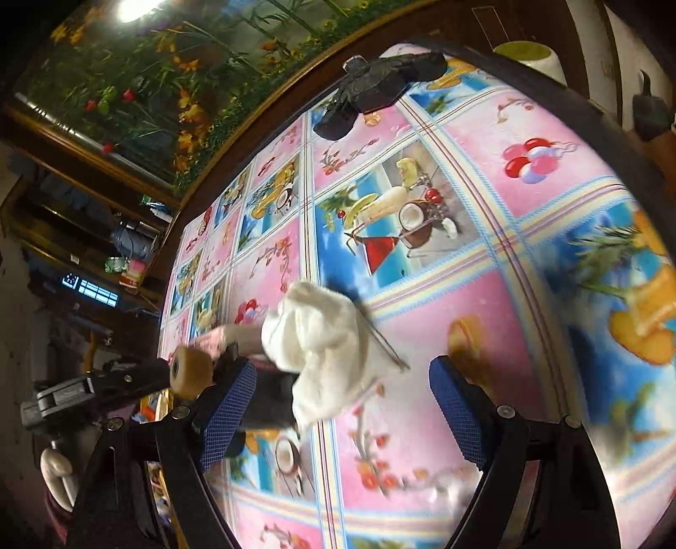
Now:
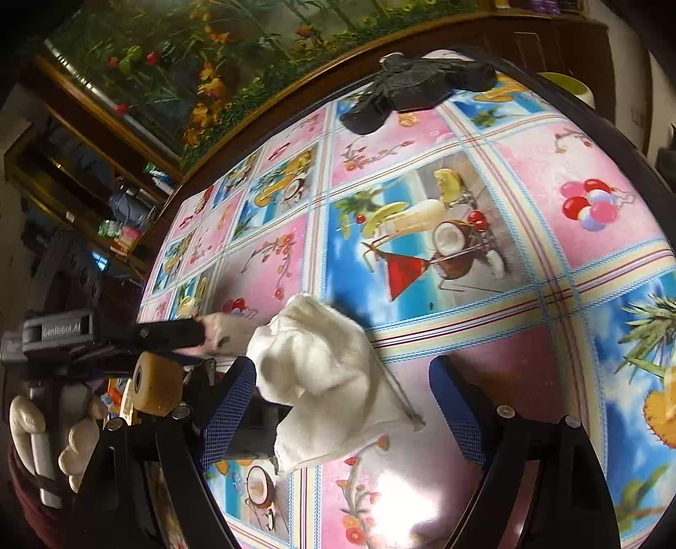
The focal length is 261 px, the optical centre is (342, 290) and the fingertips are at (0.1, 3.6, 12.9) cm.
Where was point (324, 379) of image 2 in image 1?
[323, 341]
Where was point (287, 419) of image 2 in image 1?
[299, 381]
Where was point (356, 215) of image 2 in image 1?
[337, 211]
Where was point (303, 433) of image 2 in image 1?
[313, 390]
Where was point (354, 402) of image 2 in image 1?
[351, 358]
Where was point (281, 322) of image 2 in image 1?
[285, 303]
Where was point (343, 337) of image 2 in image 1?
[335, 307]
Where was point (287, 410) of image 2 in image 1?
[298, 374]
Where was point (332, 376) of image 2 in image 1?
[329, 338]
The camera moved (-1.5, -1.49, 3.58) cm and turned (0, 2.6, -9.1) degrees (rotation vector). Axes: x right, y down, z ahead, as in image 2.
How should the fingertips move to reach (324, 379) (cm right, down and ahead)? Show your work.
In image 1: (323, 341)
Lens distortion: too large to triangulate
Depth: about 11.9 cm
Right of the camera: about -0.9 cm
Down from the camera: about 4.2 cm
From the fingertips = (right, down, depth) - fingertips = (-0.9, 4.2, 11.9) - (0.1, 3.6, 12.9) = (-1.0, 0.6, -1.0) cm
Is that point where the fingertips would close? yes
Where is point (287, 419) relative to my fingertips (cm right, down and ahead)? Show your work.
In image 1: (299, 381)
Lens distortion: too large to triangulate
Depth: about 12.2 cm
Right of the camera: about -2.9 cm
Down from the camera: about 6.7 cm
From the fingertips = (right, down, depth) - fingertips = (-2.9, 6.7, 12.2) - (0.1, 3.6, 12.9) = (-3.0, 3.1, -0.7) cm
Is that point where the fingertips would close? no
